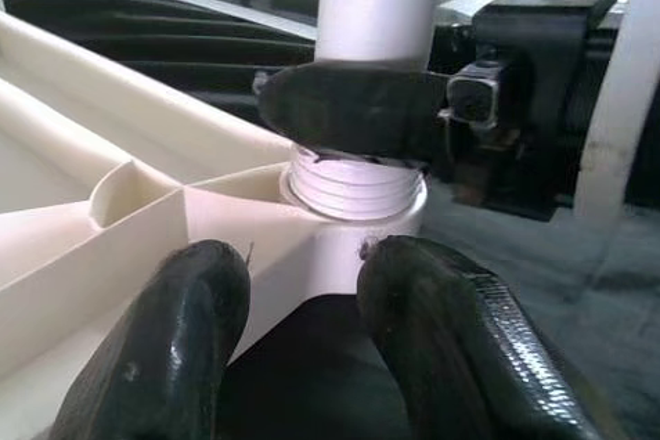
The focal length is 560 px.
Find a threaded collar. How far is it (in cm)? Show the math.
Pixel: (353, 181)
Edge pixels: (283, 177), (408, 200)
Span in pixels = √((408 - 283)² + (200 - 177)²) = 127 px
Real span ≈ 4.4 cm
Distance from the camera = focal length · real span / span in pixels = 560 · 4.4 / 127 = 19.4 cm
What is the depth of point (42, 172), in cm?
24.7
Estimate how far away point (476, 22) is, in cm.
14.3
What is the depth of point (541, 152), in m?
0.141
